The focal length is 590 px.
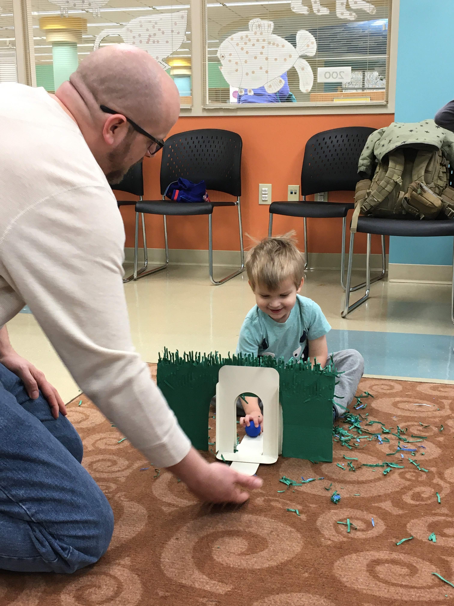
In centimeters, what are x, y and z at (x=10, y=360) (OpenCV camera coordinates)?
(-45, 12, 122)

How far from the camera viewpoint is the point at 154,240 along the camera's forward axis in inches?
169

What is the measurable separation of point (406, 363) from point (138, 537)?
1329mm

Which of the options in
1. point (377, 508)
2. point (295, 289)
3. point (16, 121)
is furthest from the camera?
point (295, 289)

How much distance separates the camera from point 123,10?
4.11 m

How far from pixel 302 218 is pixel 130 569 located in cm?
317

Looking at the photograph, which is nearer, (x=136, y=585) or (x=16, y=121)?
(x=16, y=121)

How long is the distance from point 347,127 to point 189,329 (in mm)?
1813

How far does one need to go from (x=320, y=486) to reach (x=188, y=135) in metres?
3.06

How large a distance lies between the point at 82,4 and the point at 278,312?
3.53 metres

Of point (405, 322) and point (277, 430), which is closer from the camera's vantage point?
point (277, 430)

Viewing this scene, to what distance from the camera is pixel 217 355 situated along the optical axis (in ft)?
4.71

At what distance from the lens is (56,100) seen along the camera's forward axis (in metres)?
0.95

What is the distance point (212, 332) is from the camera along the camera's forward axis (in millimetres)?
2555

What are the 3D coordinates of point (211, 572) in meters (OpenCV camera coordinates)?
(-0.03, 0.46, 1.01)

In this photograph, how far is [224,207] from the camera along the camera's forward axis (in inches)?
163

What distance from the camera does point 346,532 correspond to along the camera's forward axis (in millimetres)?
1131

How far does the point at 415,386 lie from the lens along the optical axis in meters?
1.89

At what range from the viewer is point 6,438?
0.94 meters

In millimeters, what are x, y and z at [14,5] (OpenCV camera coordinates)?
(-1547, -2158, 4273)

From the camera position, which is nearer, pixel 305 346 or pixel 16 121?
pixel 16 121

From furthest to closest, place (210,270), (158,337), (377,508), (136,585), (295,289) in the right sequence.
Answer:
1. (210,270)
2. (158,337)
3. (295,289)
4. (377,508)
5. (136,585)

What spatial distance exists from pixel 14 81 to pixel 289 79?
210 centimetres
